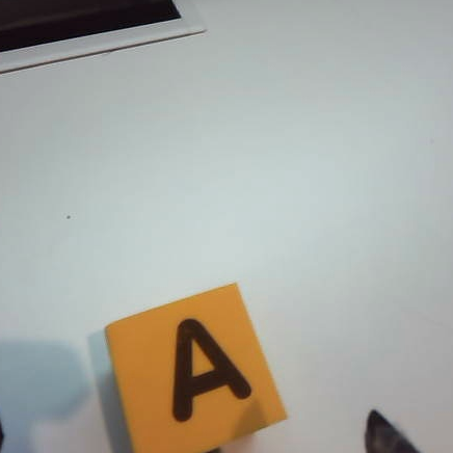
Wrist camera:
The fingertips would draw even with the block at column 194, row 377 after a forward move of 0.049 m.
